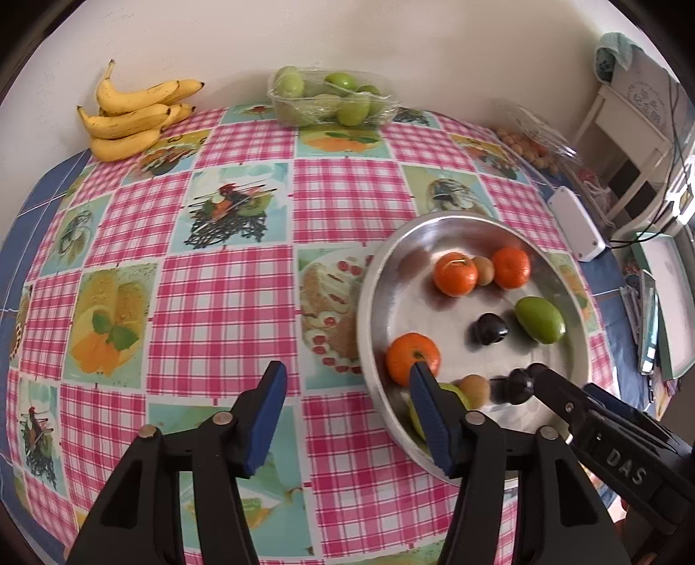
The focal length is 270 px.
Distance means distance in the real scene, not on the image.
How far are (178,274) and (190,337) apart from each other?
0.06 m

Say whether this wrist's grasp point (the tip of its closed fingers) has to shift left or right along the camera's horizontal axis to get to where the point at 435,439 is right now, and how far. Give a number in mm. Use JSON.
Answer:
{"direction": "right", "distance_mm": 29}

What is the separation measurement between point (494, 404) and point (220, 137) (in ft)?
1.45

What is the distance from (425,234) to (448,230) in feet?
0.09

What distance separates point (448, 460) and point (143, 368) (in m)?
0.21

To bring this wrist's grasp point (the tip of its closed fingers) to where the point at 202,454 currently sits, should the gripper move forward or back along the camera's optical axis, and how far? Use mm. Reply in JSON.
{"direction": "back", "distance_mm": 75}

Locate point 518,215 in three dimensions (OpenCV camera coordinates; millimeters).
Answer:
(227, -110, 287)

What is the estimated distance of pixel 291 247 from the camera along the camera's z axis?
220 millimetres

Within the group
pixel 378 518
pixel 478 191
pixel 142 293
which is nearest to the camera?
pixel 378 518

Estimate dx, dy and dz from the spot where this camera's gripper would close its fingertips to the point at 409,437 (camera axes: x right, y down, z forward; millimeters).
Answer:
(37, 45, 5)

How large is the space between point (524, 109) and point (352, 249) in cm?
47.8

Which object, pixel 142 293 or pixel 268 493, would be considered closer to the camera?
pixel 268 493

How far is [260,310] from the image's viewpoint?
0.19m

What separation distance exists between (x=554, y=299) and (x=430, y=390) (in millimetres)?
225

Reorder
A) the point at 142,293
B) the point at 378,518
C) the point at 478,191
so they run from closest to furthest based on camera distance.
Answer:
the point at 378,518 → the point at 142,293 → the point at 478,191

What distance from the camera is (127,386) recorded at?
15.0 cm

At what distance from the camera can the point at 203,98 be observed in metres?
0.31

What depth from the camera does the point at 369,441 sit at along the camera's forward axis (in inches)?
6.34

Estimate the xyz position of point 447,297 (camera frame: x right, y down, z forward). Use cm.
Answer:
(8.6, -0.1, 21.6)

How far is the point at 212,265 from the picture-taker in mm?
204

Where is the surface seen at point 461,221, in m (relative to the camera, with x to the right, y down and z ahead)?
(0.106, -0.072, 0.221)

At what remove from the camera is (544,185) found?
34.3 cm

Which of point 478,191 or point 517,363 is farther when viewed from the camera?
point 478,191

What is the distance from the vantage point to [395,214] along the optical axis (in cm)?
25.3

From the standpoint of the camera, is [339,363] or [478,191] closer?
[339,363]

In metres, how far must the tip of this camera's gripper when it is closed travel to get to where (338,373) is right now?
0.05

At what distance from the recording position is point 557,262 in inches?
10.32
